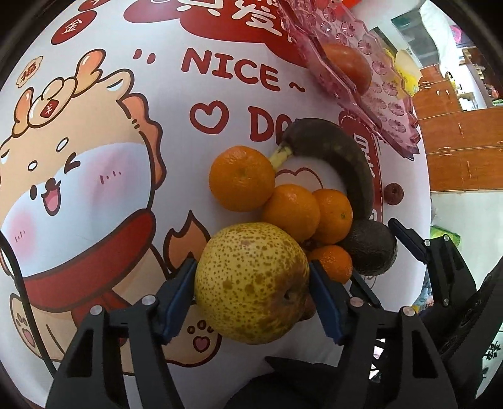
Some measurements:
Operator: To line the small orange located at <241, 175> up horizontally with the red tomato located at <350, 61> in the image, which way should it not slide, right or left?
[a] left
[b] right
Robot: [a]
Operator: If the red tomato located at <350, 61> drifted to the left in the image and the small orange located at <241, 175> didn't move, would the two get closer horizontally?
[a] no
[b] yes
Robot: [b]
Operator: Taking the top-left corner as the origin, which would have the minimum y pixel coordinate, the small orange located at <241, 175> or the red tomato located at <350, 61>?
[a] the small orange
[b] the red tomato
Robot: [b]
